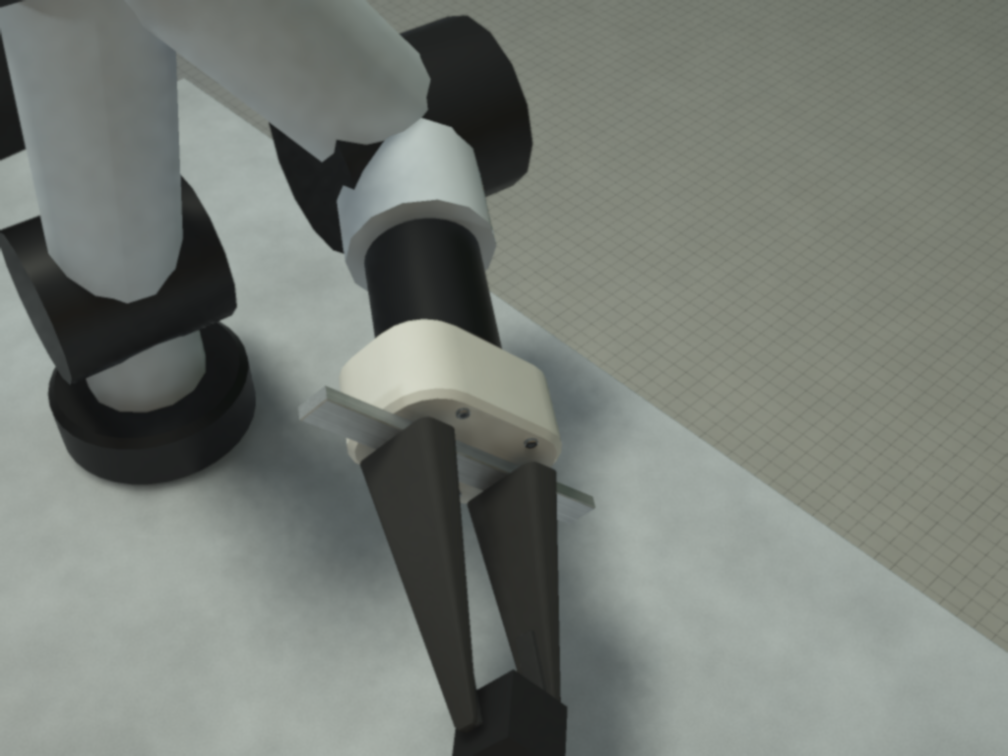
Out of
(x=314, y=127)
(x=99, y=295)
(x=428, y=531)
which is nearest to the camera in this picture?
(x=428, y=531)

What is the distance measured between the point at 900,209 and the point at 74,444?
4.820ft

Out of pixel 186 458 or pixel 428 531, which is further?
pixel 186 458

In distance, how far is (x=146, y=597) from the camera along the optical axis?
0.60 m

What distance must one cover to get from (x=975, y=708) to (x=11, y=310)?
1.843ft

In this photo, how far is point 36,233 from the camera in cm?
57.0

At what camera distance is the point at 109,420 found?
630 mm

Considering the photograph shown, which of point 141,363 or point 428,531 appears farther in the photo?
point 141,363

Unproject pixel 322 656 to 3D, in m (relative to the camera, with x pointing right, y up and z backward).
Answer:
(-0.083, -0.127, -0.574)

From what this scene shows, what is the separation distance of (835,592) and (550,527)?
220mm

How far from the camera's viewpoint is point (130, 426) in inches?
24.67

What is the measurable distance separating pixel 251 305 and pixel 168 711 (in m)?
0.27

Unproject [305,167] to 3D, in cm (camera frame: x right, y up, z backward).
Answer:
(-8.4, 8.9, -53.1)

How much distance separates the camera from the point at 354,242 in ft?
1.60

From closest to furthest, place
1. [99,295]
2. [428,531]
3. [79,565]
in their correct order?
[428,531] → [99,295] → [79,565]

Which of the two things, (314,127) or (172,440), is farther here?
(172,440)

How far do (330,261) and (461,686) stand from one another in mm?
437

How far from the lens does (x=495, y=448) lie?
44.5 cm

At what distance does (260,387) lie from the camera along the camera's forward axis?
694mm

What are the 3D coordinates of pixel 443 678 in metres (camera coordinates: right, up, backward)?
(-0.018, -0.091, -0.380)

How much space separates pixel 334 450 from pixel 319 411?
266 mm

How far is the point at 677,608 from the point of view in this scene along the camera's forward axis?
0.59 m

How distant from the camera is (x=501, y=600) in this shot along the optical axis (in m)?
0.43
